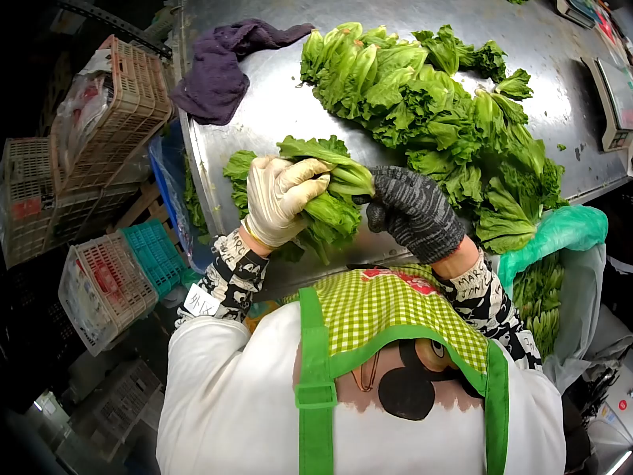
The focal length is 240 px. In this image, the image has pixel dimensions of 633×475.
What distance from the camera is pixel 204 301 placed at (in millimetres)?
308

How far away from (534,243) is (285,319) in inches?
17.25

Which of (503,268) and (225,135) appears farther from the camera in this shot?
(225,135)

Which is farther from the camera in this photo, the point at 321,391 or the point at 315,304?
the point at 315,304

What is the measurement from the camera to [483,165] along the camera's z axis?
0.36 m

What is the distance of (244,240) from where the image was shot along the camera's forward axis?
30.6 cm

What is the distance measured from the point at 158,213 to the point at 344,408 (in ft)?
4.94

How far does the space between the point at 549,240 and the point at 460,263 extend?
271 millimetres

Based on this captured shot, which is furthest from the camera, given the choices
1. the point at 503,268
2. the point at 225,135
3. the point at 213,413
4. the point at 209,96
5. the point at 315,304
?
the point at 225,135

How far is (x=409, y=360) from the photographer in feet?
0.61

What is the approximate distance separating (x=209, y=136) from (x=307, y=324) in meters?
0.40

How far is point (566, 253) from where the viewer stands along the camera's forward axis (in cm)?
41.0

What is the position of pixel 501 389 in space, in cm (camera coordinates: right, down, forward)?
(15.8, 13.3, 13.3)

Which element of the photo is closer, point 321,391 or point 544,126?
point 321,391

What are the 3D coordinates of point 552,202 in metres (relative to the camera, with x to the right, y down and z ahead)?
(0.421, -0.066, 0.276)

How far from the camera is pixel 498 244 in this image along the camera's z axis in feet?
1.09

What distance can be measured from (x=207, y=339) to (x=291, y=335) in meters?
0.10

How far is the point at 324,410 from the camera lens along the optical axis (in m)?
0.14

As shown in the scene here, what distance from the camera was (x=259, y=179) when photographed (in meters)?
0.25

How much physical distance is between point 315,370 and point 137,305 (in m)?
1.04

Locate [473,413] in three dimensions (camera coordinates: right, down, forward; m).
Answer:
(0.129, 0.148, 0.130)

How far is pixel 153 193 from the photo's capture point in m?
1.20

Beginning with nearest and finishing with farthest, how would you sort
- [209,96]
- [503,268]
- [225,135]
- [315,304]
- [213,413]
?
[213,413] < [315,304] < [503,268] < [209,96] < [225,135]
